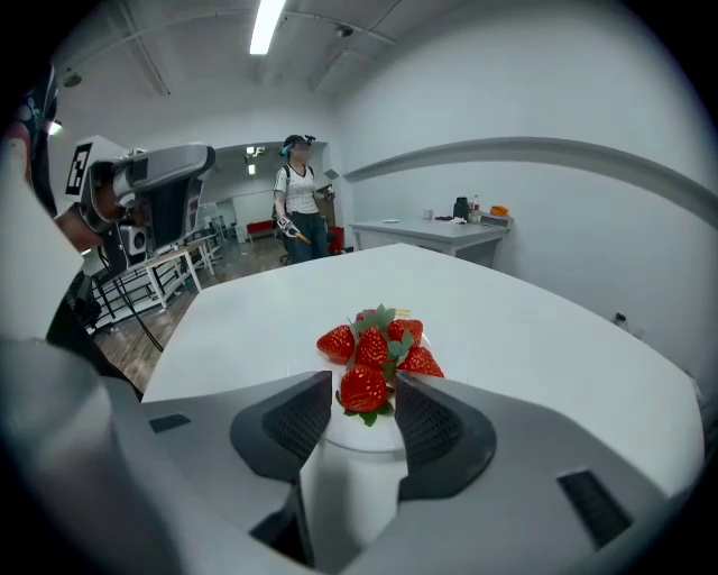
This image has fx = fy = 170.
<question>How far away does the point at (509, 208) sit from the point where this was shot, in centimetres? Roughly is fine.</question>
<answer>Its depth is about 111 cm.</answer>
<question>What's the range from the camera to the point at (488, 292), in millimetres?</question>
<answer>It's about 274 mm away.</answer>
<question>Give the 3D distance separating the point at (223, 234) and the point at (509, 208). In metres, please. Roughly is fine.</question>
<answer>Approximately 7.90 m.</answer>
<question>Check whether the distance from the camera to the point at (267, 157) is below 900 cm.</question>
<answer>yes</answer>
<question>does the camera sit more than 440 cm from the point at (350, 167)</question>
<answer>no</answer>
